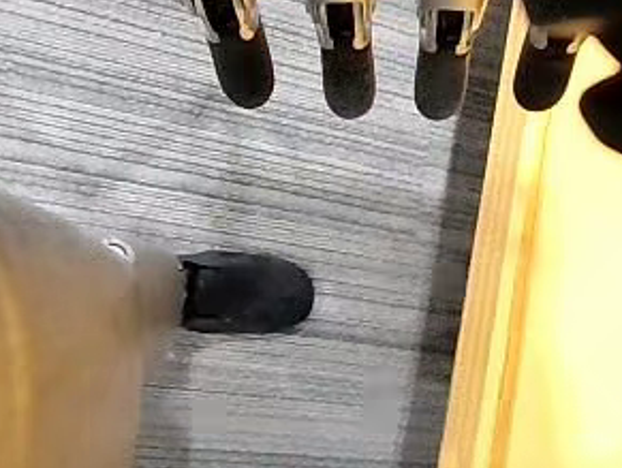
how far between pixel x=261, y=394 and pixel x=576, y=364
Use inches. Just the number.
10.3
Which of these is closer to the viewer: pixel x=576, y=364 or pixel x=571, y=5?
pixel x=571, y=5
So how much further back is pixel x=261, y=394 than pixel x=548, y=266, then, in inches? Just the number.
6.2
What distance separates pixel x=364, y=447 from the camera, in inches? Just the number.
21.8
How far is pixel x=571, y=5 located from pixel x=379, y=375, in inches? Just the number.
20.5
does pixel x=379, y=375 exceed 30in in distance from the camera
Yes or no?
no
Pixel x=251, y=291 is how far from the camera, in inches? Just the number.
20.5
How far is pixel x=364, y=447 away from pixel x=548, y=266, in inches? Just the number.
10.1
